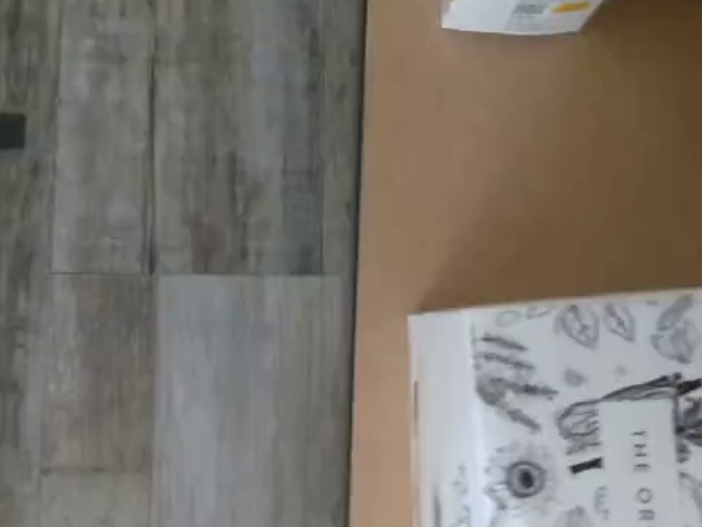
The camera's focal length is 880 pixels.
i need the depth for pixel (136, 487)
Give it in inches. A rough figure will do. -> 17 inches
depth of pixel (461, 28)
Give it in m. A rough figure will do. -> 0.37 meters
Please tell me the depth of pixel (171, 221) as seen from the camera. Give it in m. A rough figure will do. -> 0.44 meters
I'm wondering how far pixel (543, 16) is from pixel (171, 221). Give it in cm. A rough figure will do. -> 20 centimeters
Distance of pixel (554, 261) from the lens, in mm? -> 371 millimeters
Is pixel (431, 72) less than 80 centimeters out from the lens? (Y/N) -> Y
